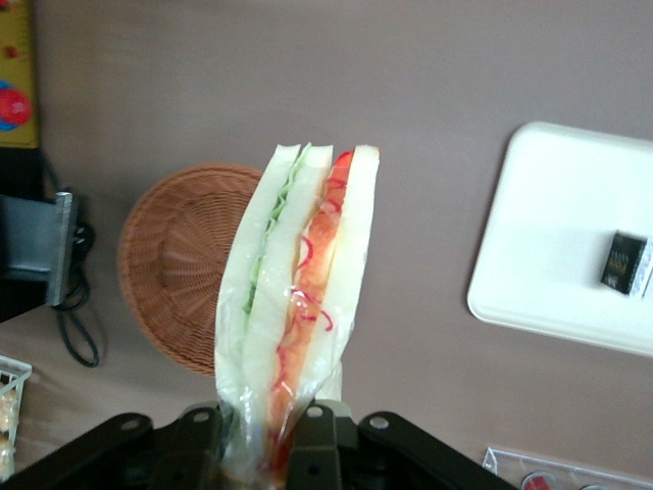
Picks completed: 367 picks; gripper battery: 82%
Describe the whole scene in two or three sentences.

A black gripper at the bottom edge holds a wrapped sandwich with green and orange-red fillings over a plain grey-brown surface. Behind it is a round woven basket, and to the right is a white tray with a small black and white item on it. On the left are a yellow box with a red button, a metal bracket and a black cable, while parts of other containers show at the lower corners.

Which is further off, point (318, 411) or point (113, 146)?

point (113, 146)

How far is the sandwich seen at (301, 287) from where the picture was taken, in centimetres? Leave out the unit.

13.0

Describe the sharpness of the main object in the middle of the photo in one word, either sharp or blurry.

Sharp

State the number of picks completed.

367 picks have been completed.

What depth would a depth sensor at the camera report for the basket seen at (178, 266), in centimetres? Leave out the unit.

56.8

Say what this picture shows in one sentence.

A robot gripper holds a plastic-wrapped sandwich above a grey-brown surface with a round wicker basket and a white tray on it.

